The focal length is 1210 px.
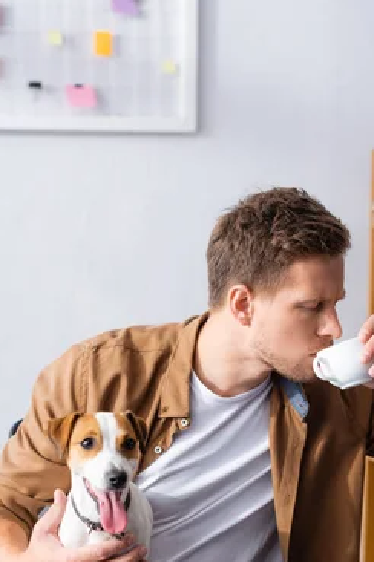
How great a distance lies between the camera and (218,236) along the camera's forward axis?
198cm

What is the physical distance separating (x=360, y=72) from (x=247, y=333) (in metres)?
1.96

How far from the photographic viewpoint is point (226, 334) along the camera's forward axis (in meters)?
1.92

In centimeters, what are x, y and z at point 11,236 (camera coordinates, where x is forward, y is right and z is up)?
(335, -48, 12)

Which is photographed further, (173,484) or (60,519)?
(173,484)

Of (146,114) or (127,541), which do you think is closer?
(127,541)

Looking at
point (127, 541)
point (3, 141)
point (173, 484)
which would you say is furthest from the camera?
point (3, 141)

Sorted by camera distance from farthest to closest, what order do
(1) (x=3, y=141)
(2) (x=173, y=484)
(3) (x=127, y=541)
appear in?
(1) (x=3, y=141)
(2) (x=173, y=484)
(3) (x=127, y=541)

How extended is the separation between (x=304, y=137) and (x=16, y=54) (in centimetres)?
89

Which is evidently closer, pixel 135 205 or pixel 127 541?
pixel 127 541

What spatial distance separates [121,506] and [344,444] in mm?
643

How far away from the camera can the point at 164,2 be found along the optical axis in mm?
3439

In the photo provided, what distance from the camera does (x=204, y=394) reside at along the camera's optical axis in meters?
1.91

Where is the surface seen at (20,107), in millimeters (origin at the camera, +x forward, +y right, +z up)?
(3322, -450, 469)

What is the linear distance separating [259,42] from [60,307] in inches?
38.1

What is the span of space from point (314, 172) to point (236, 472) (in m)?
1.88

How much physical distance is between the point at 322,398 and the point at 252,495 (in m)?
0.20

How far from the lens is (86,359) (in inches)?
74.5

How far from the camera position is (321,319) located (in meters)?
1.86

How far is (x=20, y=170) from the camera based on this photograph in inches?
132

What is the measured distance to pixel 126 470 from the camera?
1413mm

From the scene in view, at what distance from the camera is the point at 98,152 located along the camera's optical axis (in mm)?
3409

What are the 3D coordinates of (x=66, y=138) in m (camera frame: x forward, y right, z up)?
(3.38, -0.33, 0.39)
